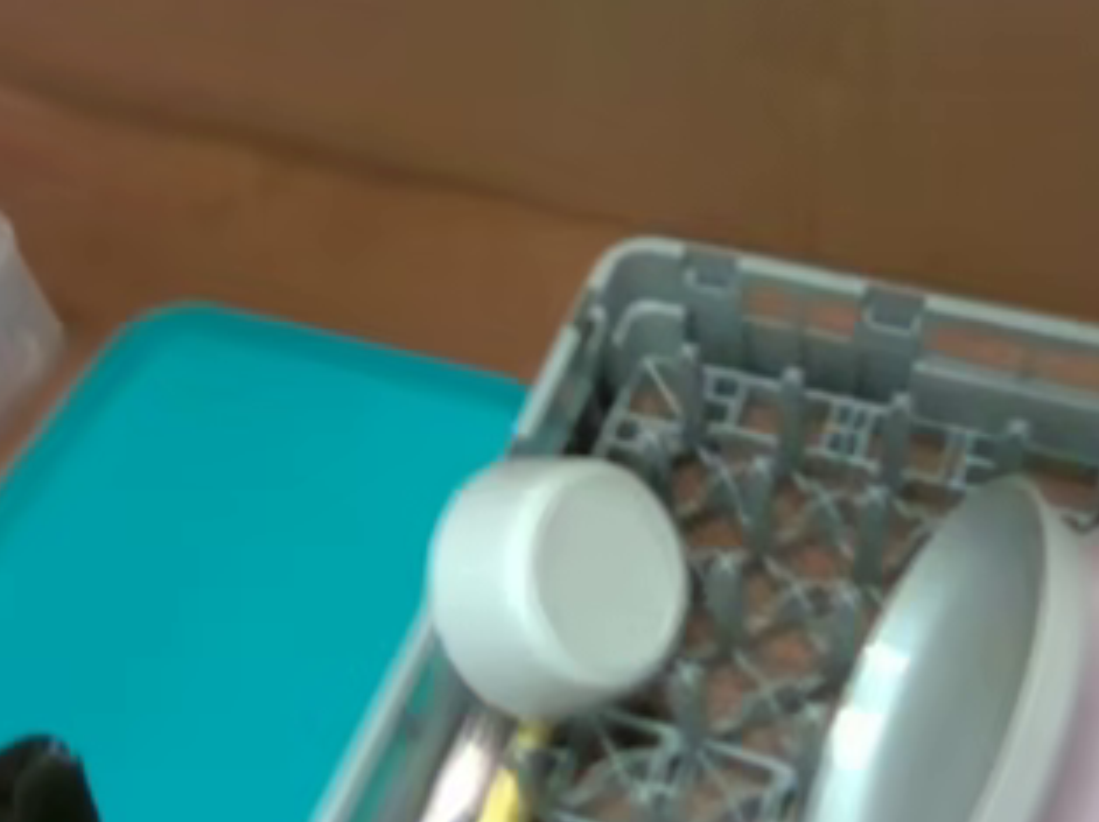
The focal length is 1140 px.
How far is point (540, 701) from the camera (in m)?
0.466
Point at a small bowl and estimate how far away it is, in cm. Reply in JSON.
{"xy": [554, 550], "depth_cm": 46.4}
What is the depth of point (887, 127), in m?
0.616
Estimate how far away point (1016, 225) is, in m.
0.631
